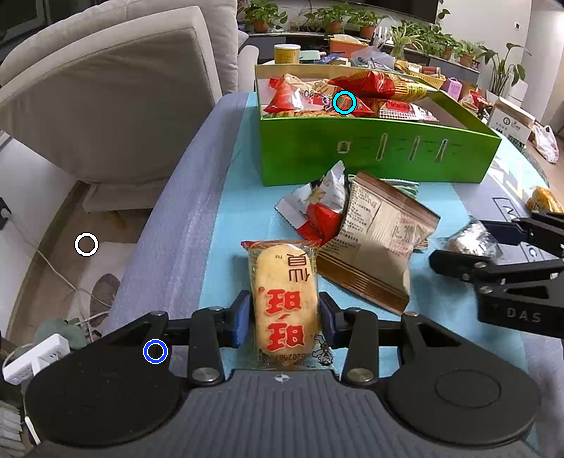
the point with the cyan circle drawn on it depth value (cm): 27
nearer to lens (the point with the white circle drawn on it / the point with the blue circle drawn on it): point with the blue circle drawn on it
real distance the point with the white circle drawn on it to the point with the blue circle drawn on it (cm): 105
